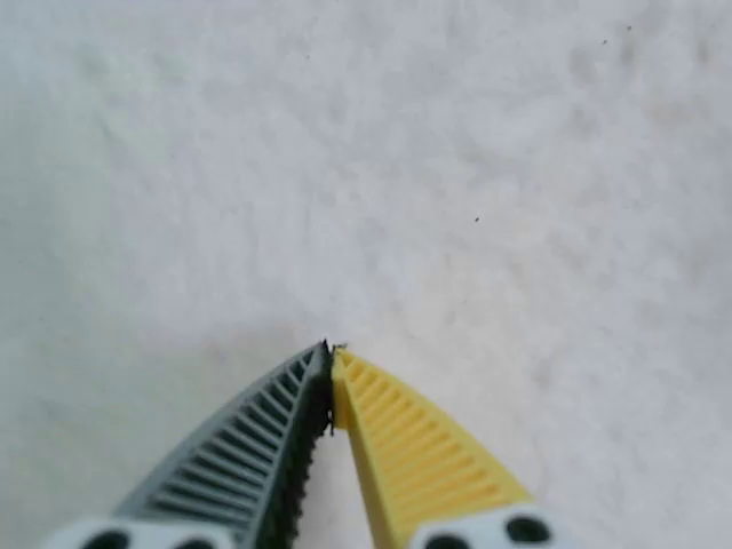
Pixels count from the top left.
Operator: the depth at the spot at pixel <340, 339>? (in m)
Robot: Somewhere near 0.141 m.
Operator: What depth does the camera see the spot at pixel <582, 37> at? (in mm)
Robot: I'd say 145 mm.
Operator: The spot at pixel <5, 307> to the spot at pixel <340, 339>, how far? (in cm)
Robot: They're about 9.9 cm apart.
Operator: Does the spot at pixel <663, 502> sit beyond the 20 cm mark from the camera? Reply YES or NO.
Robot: NO
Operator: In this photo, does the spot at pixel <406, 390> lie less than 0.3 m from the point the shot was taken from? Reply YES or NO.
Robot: YES
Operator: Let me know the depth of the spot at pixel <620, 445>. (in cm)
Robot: Its depth is about 13.0 cm.
